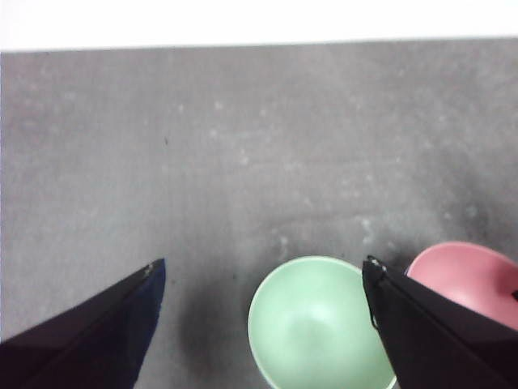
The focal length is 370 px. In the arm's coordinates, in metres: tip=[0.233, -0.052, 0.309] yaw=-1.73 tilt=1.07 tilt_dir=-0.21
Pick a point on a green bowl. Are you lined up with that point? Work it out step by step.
Green bowl: pixel (316, 323)
Going straight down, the gripper lands: below the image
Gap right in the image ~ 0.083 m
Gap up in the image ~ 0.097 m
Image right, in the arm's axes = (cos(yaw), sin(yaw)) = (cos(-1.73), sin(-1.73)) = (-0.159, -0.987)
Image up, in the arm's axes = (-sin(yaw), cos(yaw)) = (0.987, -0.159)
Move = gap right * image right + gap up * image up = 0.083 * (-0.159, -0.987) + 0.097 * (0.987, -0.159) = (0.083, -0.097) m
Goal = tip + move = (0.233, -0.052) + (0.083, -0.097) = (0.316, -0.149) m
Length of the move = sqrt(0.083**2 + (-0.097)**2) = 0.128 m
Lined up (within 0.02 m)? 0.128 >= 0.02, so no
